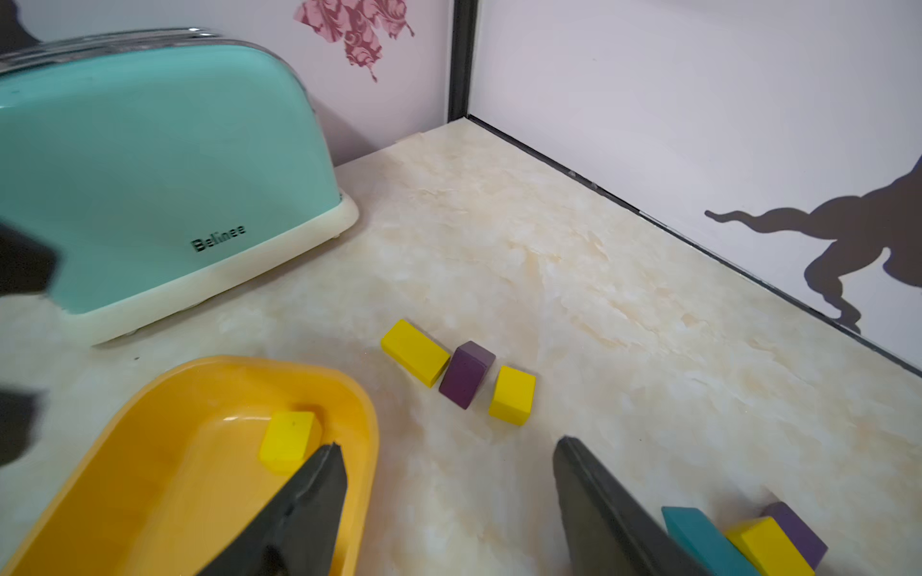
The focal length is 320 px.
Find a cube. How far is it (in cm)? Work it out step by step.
Position in the image: (510, 406)
Edge pixels: (494, 391), (532, 401)
Span in pixels = √((532 − 494)² + (401 − 391)²) = 39 px
Real span ≈ 3.1 cm
Depth = focal length × real span / span in pixels = 320 × 3.1 / 39 = 25.4 cm
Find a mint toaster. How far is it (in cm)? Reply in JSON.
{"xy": [168, 169], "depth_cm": 25.3}
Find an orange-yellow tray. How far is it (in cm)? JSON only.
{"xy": [168, 486], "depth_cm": 22.3}
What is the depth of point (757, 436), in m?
0.276
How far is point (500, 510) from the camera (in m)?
0.232
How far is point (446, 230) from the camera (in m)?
0.414
